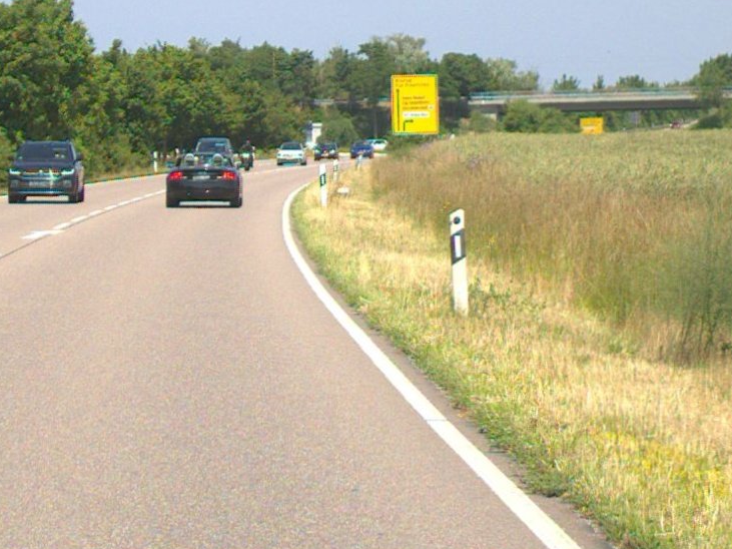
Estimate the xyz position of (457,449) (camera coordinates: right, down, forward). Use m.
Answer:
(0.46, 0.88, 17.48)

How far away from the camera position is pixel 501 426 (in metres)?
18.9

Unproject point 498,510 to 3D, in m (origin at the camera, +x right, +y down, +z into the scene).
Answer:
(0.56, 0.99, 14.60)

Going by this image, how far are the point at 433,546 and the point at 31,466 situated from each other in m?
3.73

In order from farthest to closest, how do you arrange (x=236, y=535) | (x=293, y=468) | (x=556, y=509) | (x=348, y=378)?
1. (x=348, y=378)
2. (x=293, y=468)
3. (x=556, y=509)
4. (x=236, y=535)

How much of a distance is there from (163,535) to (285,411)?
6.21 meters

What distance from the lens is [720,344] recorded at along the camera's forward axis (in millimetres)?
26627

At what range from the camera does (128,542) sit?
13.3m

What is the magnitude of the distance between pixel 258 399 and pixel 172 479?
4722 mm

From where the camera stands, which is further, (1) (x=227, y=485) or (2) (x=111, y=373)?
(2) (x=111, y=373)

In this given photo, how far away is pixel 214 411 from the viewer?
19.7m

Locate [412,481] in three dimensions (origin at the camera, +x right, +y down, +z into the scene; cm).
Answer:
(21, 94, 1580)

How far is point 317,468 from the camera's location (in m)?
16.5

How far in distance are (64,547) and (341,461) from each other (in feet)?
12.8

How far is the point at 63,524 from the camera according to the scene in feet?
45.6

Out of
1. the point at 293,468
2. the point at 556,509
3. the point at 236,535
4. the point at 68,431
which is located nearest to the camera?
the point at 236,535

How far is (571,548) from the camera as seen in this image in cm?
1324

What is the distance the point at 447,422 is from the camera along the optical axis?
19112mm

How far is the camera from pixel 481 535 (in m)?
13.6

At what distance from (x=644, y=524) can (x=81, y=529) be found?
7.30 feet

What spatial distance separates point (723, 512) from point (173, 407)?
6.58 meters

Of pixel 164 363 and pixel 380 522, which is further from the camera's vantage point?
pixel 164 363
